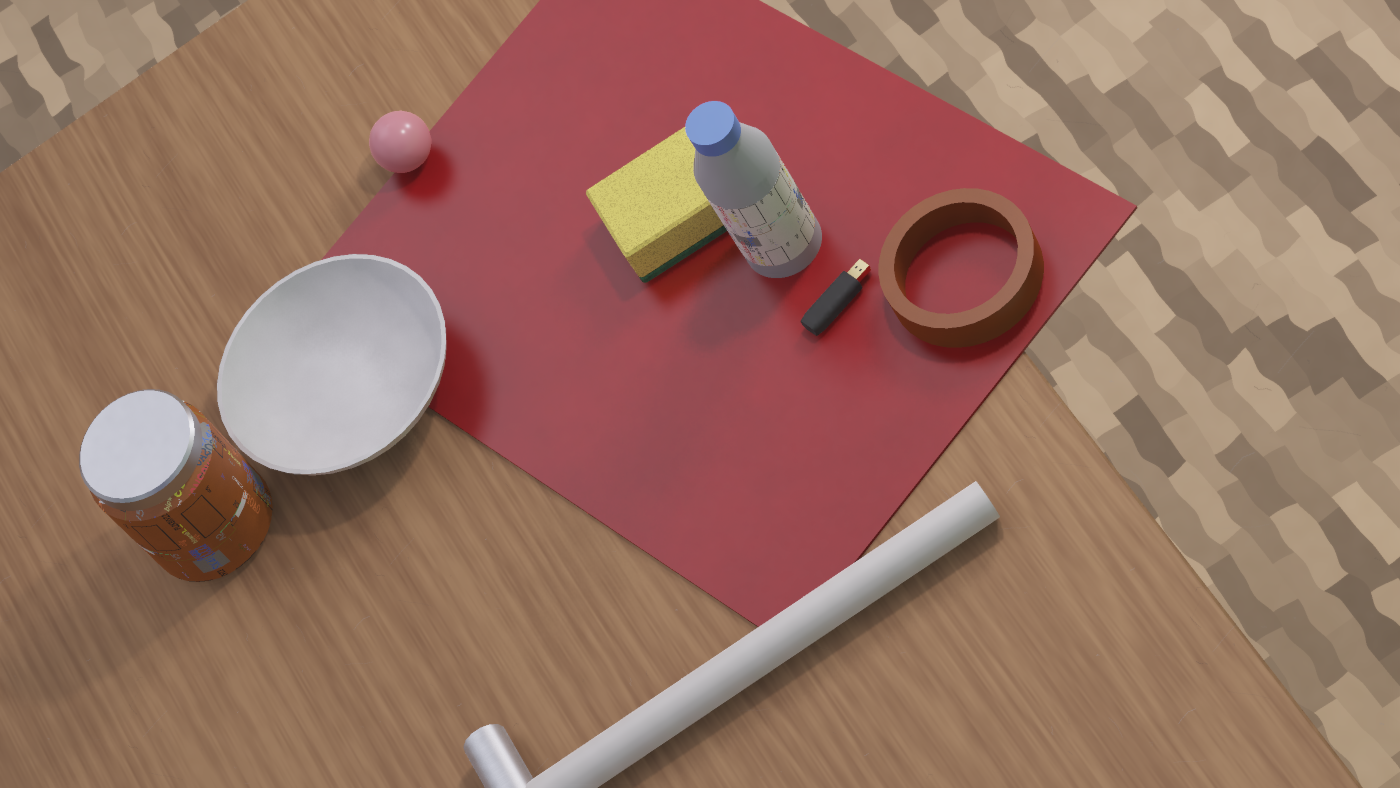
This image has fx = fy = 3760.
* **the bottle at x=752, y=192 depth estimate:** 2.21 m.
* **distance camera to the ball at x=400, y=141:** 2.39 m.
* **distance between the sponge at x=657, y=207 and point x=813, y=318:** 0.13 m.
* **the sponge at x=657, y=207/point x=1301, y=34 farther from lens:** Point x=1301, y=34.
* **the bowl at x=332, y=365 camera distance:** 2.37 m.
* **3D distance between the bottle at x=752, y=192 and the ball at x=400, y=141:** 0.29 m.
